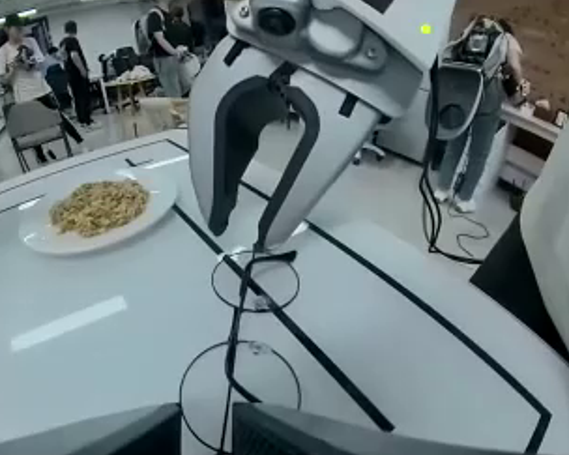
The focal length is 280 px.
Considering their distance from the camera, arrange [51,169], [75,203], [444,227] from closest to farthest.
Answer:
[75,203], [51,169], [444,227]

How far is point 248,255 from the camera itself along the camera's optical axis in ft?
0.659

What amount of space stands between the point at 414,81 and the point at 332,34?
0.046 metres

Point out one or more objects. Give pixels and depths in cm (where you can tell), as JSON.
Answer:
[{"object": "white table", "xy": [47, 339], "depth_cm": 11.8}, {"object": "glasses", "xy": [242, 379]}]

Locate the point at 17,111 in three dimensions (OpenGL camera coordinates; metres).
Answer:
(-2.059, 1.060, -1.582)

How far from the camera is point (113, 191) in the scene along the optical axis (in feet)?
0.751

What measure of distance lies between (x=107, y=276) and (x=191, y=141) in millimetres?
109

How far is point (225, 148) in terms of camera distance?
0.160m

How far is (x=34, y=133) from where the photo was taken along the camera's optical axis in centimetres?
178.2

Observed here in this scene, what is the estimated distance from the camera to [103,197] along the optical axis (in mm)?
219

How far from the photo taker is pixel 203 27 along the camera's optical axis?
3747mm

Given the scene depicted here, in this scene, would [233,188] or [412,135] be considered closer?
[233,188]

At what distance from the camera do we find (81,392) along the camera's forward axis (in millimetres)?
100

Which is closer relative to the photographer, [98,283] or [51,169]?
[98,283]

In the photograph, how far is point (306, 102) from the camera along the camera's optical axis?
0.481 feet

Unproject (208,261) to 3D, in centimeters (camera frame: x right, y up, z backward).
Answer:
(-5.3, -2.3, -19.2)

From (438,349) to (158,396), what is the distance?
0.155 meters

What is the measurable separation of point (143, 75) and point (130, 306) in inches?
129.11
